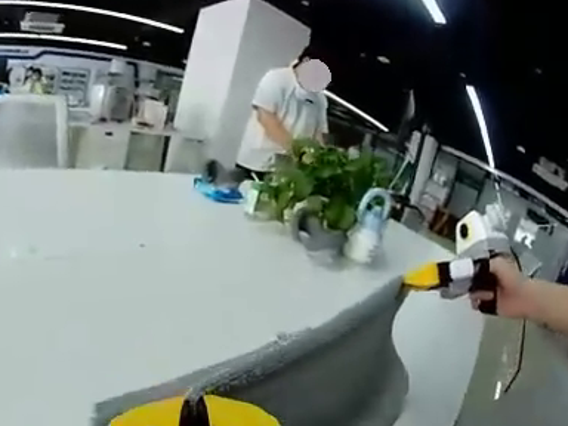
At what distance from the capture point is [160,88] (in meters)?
5.495

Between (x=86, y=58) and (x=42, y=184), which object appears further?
(x=86, y=58)

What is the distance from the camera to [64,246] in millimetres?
435

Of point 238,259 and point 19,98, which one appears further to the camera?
point 19,98

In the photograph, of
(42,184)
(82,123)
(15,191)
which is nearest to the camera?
(15,191)

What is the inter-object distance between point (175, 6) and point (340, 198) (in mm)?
4566

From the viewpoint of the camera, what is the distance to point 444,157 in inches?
263.51

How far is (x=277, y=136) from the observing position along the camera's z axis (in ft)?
5.183

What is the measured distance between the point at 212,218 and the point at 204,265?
0.928 feet

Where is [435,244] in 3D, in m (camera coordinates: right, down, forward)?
(0.877, 0.147, 1.635)

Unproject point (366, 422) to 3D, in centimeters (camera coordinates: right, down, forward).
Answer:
(10.3, 21.5, 27.6)

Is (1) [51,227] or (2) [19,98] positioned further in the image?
(2) [19,98]

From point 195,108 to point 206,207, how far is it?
3107mm

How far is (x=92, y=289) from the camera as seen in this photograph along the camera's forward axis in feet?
1.194

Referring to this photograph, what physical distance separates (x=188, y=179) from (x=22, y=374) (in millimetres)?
1005

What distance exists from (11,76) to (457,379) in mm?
6644

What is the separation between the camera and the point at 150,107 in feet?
10.420

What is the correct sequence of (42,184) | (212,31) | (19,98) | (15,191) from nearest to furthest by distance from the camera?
(15,191) → (42,184) → (19,98) → (212,31)

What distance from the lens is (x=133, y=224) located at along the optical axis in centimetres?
61.9

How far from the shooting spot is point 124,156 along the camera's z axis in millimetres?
2509

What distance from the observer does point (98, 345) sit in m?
0.277

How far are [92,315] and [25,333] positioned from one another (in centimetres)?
9.1

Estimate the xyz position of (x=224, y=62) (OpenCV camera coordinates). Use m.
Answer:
(-0.589, -1.745, 3.286)
